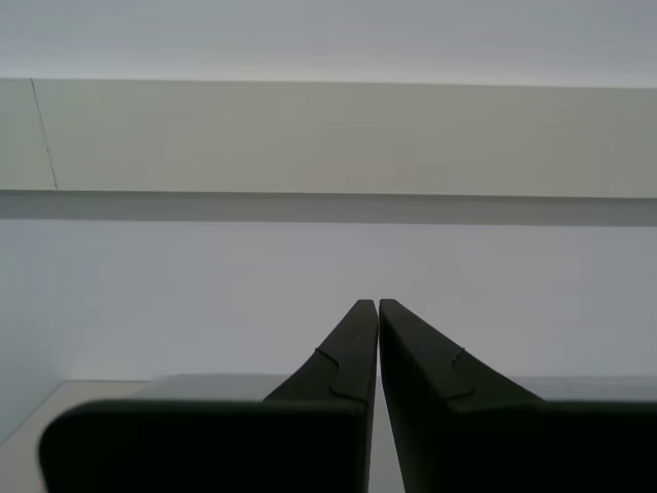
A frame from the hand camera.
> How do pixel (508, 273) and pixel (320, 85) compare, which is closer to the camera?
Pixel (320, 85)
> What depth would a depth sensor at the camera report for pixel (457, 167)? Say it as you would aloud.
Four hundred thirty-seven millimetres
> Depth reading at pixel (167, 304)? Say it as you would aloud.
Five hundred forty millimetres
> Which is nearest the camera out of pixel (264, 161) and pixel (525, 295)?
Pixel (264, 161)
